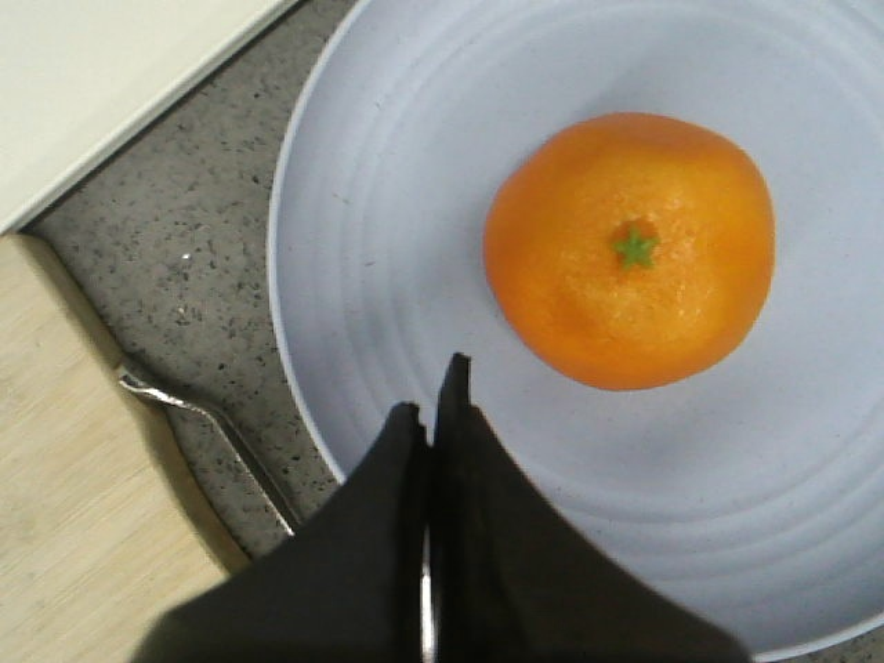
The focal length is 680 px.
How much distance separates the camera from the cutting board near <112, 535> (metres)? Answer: 0.215m.
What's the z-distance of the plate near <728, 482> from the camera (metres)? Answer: 0.210m.
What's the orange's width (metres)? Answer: 0.073m.
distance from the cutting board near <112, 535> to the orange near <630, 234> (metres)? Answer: 0.182m.
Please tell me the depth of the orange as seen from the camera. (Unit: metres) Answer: 0.160m.
